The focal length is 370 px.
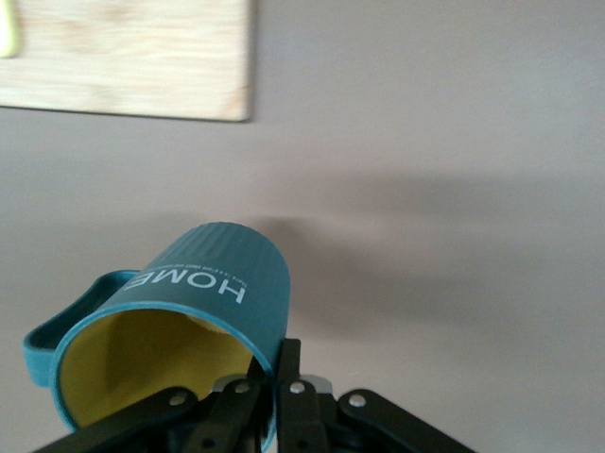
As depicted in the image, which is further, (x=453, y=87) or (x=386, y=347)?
(x=386, y=347)

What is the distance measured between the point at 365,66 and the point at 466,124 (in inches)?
3.20

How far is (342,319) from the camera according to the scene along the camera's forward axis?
0.298 metres

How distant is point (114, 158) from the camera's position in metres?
0.272

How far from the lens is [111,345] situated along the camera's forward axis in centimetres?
16.0

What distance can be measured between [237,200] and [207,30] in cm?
11.5

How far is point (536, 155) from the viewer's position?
25.8cm

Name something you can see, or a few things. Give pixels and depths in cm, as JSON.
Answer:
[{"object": "cup", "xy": [179, 330], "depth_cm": 20.5}]

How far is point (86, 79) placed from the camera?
24.7 centimetres

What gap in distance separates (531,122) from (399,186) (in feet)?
0.328

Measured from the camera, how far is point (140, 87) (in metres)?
0.247

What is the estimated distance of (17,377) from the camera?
0.326 metres

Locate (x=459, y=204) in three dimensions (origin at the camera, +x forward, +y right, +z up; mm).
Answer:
(269, 114, 18)

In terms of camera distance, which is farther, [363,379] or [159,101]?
[363,379]

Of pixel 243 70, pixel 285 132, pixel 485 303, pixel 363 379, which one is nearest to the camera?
pixel 243 70

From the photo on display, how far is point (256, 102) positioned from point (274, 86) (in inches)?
0.66

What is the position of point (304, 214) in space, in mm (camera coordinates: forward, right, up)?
(276, 0, 10)

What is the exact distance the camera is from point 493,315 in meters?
0.291
